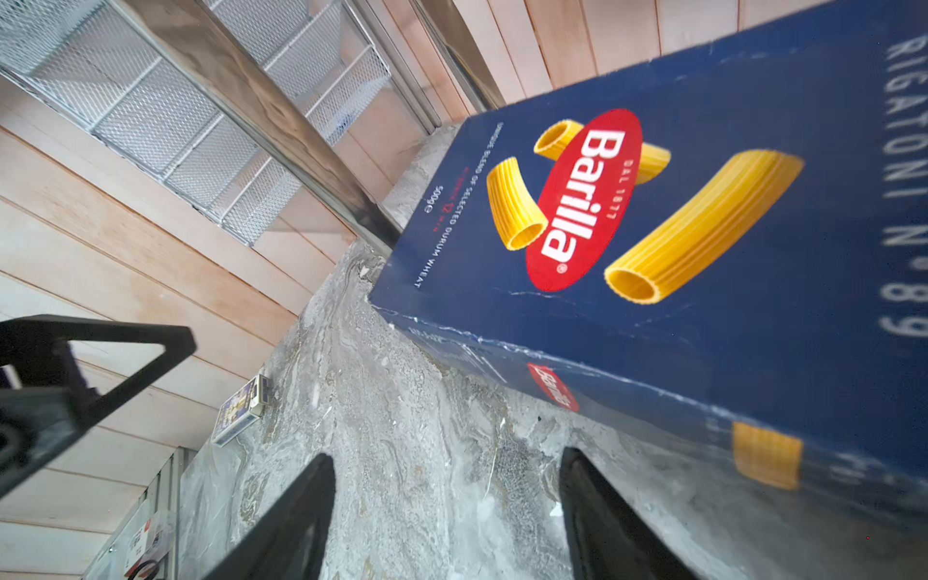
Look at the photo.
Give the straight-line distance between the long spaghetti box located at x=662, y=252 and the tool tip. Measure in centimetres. 9.2
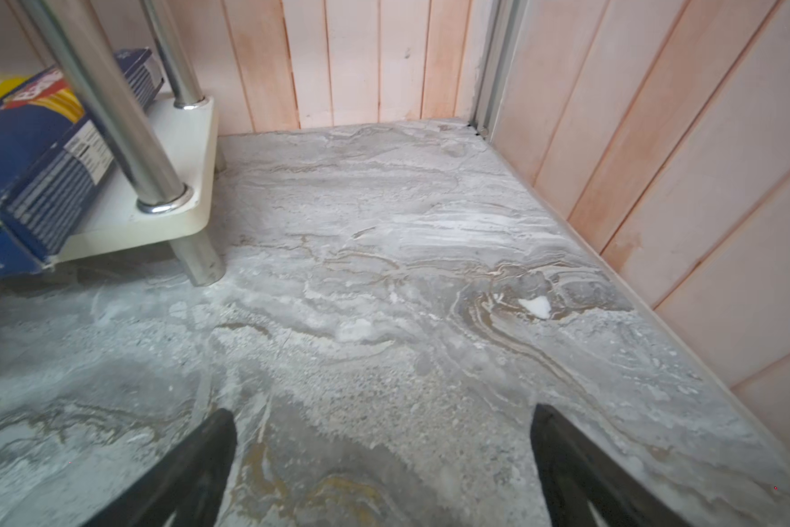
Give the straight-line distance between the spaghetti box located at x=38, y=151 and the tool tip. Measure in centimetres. 20.8
